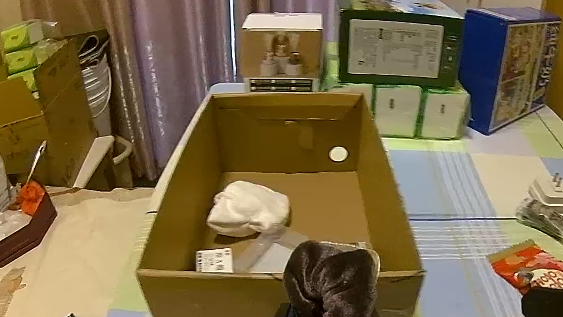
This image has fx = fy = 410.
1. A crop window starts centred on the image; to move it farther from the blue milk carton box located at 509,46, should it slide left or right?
Left.
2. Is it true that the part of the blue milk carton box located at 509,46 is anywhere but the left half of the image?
Yes.
